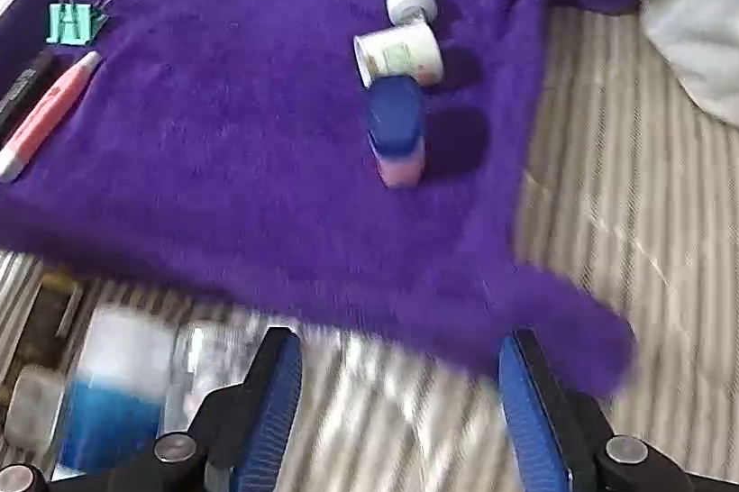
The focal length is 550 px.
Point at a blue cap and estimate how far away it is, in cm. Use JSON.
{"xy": [396, 103], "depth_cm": 19.8}
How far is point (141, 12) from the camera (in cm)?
30.6
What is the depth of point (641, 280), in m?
0.19
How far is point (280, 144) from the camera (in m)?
0.24
